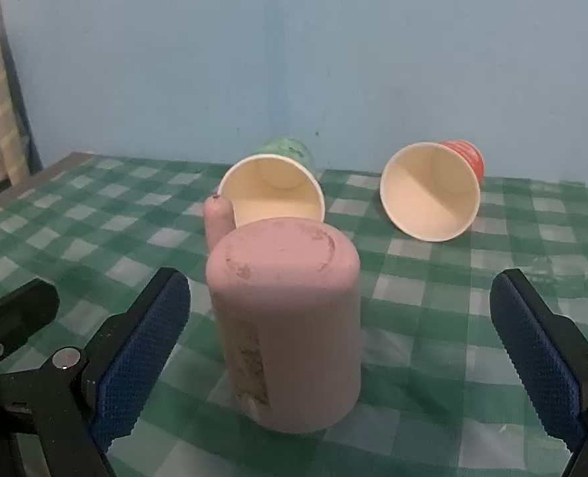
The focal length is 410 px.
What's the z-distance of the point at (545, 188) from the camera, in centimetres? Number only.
38.9
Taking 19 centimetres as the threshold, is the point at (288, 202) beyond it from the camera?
Yes.
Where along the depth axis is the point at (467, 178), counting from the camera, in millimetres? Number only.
309
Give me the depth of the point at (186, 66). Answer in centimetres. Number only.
45.7
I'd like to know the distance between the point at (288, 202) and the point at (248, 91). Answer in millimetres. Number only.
163
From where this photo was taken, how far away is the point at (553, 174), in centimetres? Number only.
39.0
